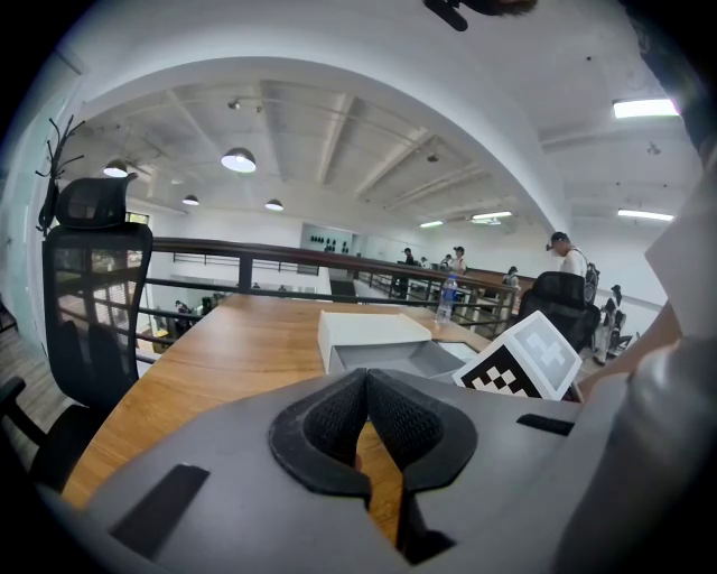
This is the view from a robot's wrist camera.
Prompt: Less than 200 cm between the lens and pixel (477, 175)? (Y/N)
Response: N

Prompt: Estimate the camera's range to pixel (361, 160).
Response: 382 cm

Prompt: From the viewpoint of this shot, is pixel (489, 167) under 60 cm away? (Y/N)
Response: N

Prompt: Which lies at the greater depth: pixel (252, 202) or pixel (454, 155)?
Response: pixel (252, 202)

Prompt: does pixel (354, 179) sit further than 1000 cm away from the lens
(Y/N)
Response: N

